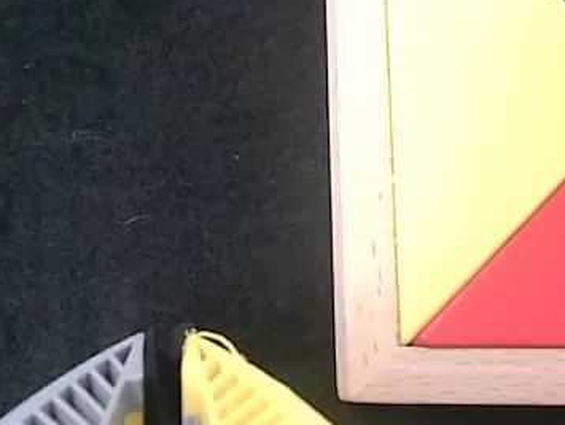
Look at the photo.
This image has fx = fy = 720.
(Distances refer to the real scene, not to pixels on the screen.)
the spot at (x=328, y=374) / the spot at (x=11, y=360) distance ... 2.4 inches
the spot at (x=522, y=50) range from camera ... 5.6 inches
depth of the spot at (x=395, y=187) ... 5.4 inches
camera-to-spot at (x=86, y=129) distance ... 5.5 inches
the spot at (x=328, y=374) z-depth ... 5.4 inches
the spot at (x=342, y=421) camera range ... 5.4 inches
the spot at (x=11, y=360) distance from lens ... 5.2 inches
